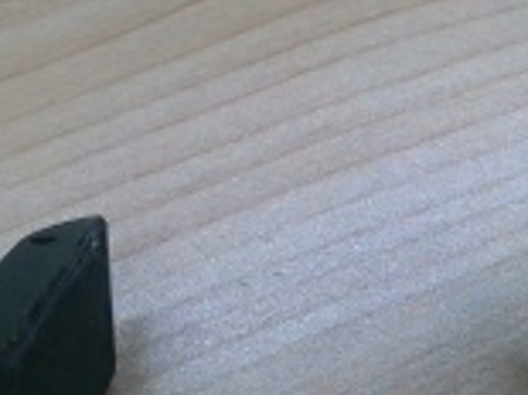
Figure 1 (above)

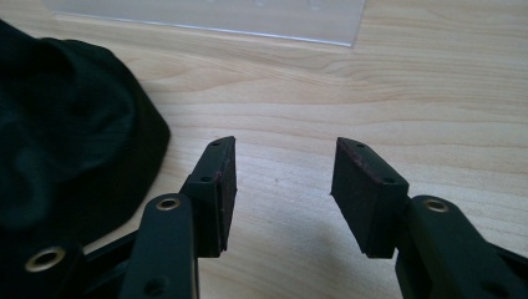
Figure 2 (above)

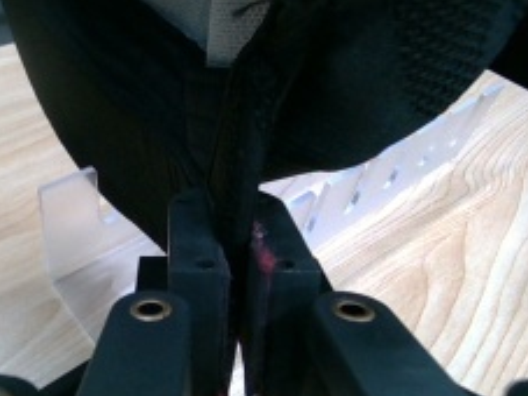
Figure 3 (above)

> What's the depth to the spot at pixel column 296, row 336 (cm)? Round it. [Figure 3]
Around 8 cm.
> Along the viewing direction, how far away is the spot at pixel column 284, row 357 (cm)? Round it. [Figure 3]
9 cm or so.
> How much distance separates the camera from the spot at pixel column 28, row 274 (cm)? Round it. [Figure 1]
8 cm from the camera.
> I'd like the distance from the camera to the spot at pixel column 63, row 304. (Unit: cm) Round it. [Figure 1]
8 cm.
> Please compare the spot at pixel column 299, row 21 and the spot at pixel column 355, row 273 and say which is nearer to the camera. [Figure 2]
The spot at pixel column 355, row 273 is the nearer one.
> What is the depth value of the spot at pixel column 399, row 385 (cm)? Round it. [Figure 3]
The depth is 6 cm.
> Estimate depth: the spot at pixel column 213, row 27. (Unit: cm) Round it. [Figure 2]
That's 22 cm.
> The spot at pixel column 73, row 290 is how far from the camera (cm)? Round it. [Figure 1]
About 8 cm from the camera.
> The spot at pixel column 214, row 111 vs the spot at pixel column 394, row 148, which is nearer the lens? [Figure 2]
It looks like the spot at pixel column 394, row 148 is nearer.
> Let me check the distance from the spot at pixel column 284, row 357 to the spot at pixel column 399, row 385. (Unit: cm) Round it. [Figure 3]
Somewhere around 3 cm.
